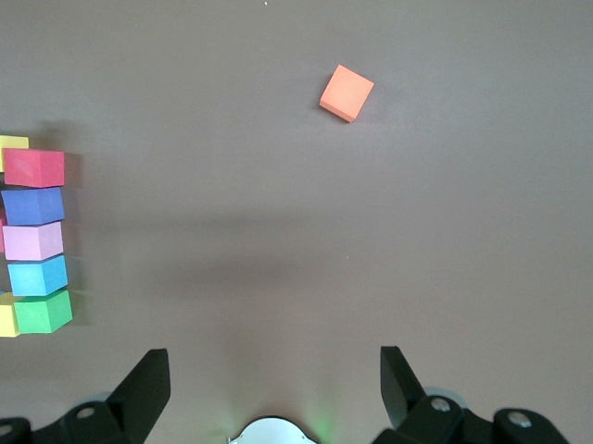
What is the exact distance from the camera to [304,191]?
639 millimetres

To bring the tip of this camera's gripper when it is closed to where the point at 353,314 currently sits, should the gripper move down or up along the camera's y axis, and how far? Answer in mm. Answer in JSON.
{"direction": "down", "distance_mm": 112}

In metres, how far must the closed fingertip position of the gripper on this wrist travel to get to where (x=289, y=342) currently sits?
0.557

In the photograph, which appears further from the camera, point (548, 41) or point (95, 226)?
point (95, 226)

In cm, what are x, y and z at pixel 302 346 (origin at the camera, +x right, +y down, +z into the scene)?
(0.7, 23.9, 69.4)

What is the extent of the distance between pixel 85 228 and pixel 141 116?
0.238 metres

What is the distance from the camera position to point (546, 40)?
57.6 centimetres

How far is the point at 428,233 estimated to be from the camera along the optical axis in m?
0.643

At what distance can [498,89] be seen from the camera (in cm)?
59.3

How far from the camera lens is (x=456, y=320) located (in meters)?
0.671

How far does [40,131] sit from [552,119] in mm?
893

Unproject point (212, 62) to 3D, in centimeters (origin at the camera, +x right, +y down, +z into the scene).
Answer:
(-14.6, -27.3, 60.4)

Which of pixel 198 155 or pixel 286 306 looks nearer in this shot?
pixel 198 155

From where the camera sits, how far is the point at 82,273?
68.5 centimetres

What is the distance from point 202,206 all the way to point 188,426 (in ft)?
1.530

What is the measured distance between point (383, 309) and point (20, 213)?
660 millimetres

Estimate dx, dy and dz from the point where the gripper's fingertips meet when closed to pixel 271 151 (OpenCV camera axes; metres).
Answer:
(-0.038, -0.186, 0.464)

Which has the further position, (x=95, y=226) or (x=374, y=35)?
(x=95, y=226)

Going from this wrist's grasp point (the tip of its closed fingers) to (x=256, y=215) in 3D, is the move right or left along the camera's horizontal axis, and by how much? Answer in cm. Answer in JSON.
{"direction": "left", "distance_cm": 6.6}

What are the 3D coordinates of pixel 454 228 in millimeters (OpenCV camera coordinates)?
(279, 8, 639)

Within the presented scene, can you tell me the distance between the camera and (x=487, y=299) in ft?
2.170

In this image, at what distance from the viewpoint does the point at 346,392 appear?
2.326 feet

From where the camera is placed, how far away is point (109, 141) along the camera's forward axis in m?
0.636

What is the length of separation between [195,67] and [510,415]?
64.4cm

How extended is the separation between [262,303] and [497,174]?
0.481 metres
